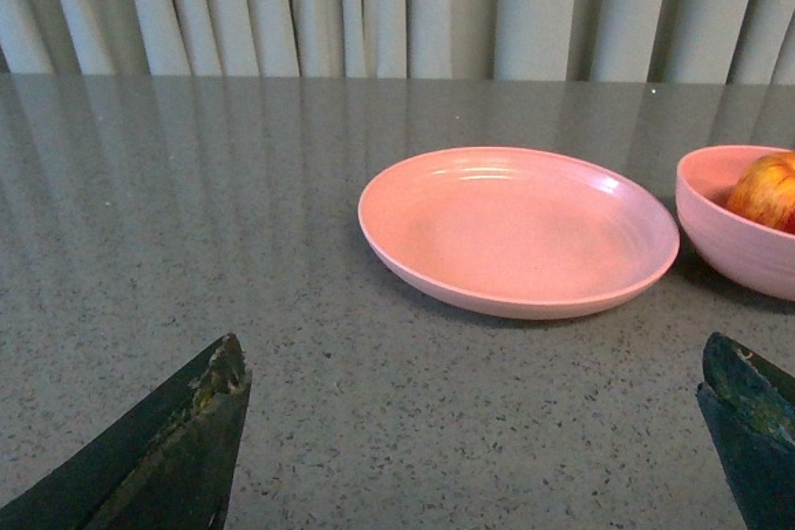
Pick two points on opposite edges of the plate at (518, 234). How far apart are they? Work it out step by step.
Physical span: about 18.3 cm
Edge pixels: (359, 207), (674, 259)
Apparent span = sqrt((674 - 359)^2 + (259 - 207)^2) = 319 px
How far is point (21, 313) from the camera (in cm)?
29.2
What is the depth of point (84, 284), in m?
0.32
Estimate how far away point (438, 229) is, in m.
0.36
